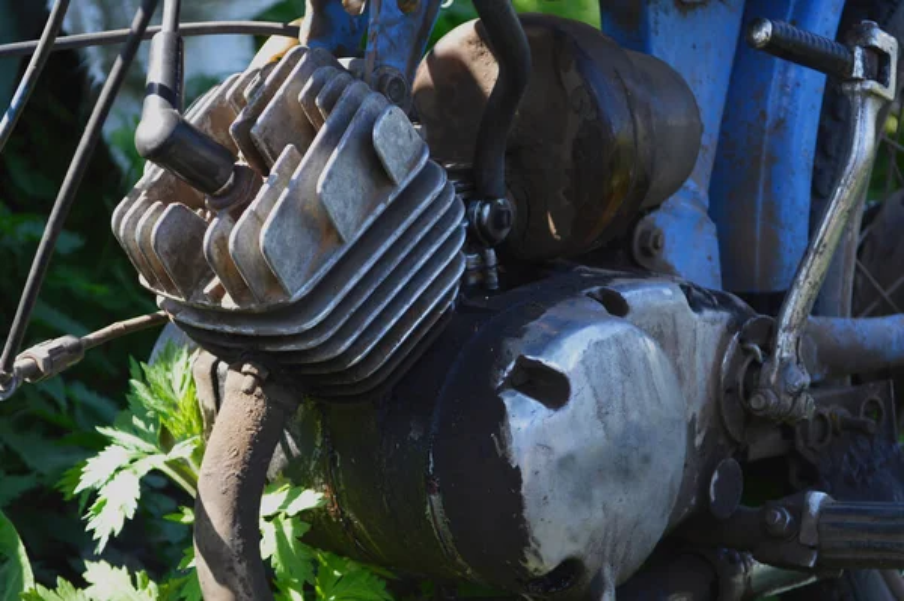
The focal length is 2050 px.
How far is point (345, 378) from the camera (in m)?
0.867
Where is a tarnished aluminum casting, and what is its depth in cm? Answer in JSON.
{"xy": [303, 228], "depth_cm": 82.1}
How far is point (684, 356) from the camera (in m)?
0.980
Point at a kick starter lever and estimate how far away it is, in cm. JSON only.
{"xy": [844, 202], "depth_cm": 102.0}
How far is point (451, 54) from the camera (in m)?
0.987
